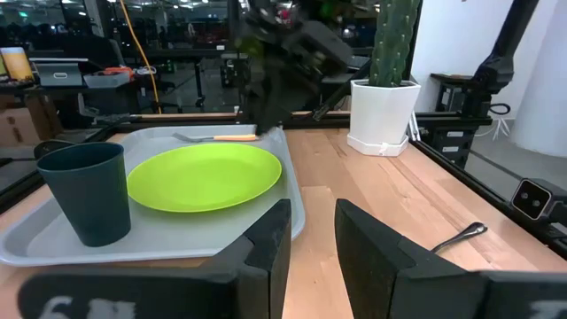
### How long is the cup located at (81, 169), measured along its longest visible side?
I make the cup located at (81, 169) about 11.8 centimeters.

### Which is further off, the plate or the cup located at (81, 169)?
The plate is further away.

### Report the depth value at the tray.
I'd estimate 35.4 centimeters.

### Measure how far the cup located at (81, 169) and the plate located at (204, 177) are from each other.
That's roughly 21.5 centimeters.

